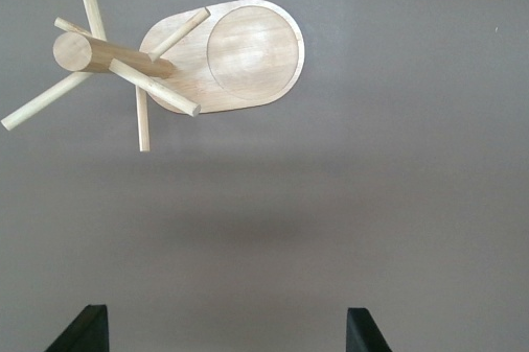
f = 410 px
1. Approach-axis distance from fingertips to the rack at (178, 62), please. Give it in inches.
14.9 inches or so.
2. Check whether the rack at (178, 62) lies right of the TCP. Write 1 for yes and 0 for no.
0
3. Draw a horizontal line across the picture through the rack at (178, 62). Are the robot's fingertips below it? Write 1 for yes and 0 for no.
1.
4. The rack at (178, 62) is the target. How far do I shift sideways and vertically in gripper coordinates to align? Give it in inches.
It's 3.6 inches left and 6.2 inches up in the gripper's frame.
